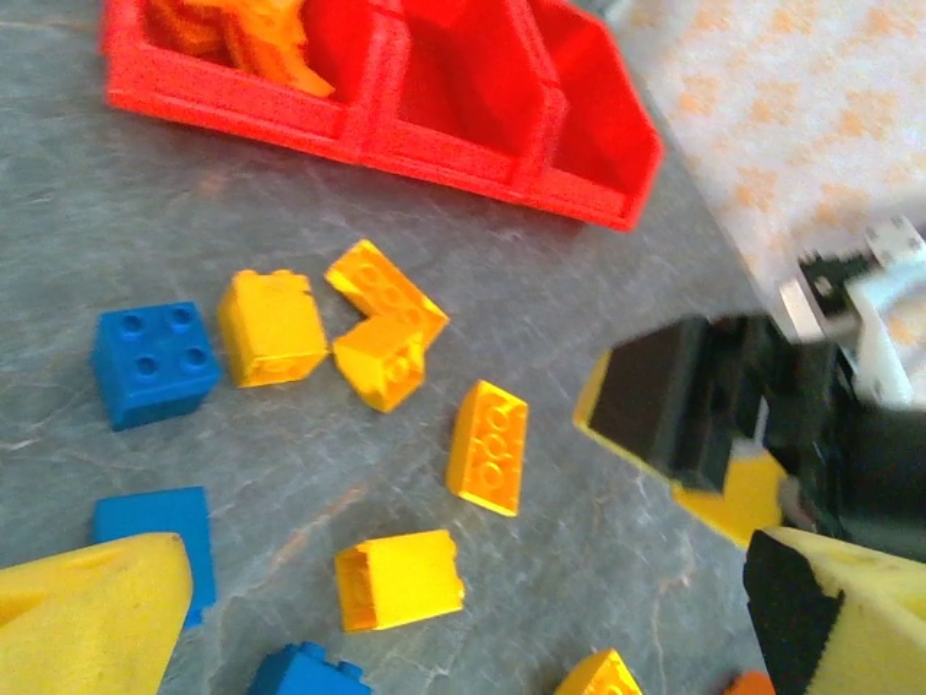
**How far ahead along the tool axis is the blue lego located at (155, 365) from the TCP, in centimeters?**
About 10.0 cm along the axis.

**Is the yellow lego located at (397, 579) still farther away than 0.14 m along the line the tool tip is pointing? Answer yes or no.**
No.

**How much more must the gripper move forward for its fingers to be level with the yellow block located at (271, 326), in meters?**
Roughly 0.145 m ahead of the tips.

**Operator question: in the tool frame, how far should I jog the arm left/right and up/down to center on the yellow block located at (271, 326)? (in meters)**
Aligning the claw with the yellow block located at (271, 326) in the end effector's frame takes 0.079 m to the left and 0.022 m down.

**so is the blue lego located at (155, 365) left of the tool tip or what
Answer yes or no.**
Yes.

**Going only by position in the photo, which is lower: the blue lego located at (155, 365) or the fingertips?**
The fingertips are lower in the photo.

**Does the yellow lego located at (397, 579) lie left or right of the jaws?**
My answer: left.

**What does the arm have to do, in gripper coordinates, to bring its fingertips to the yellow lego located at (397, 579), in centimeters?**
In the end effector's own frame, reaching the yellow lego located at (397, 579) takes a move of 2.5 cm to the left, 10.3 cm down and 8.9 cm forward.

